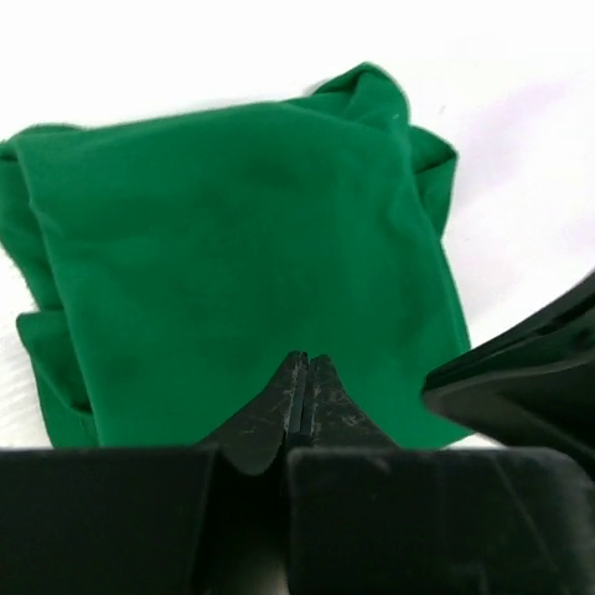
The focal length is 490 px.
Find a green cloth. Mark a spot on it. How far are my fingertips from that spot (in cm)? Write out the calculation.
Where the fingertips would meet: at (311, 357), depth ≈ 14.9 cm
Green cloth: at (191, 248), depth ≈ 18.2 cm
Ahead = object depth − fingertip depth = 18.2 − 14.9 = 3.3 cm
Right of the fingertips ≈ -4.6 cm
Down from the fingertips ≈ -3.7 cm
Total distance = √(ahead² + right² + down²) = √(3.3² + (-4.6)² + (-3.7)²) = 6.8 cm
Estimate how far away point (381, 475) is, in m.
0.033
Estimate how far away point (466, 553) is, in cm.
3.0
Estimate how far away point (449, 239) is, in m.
0.288
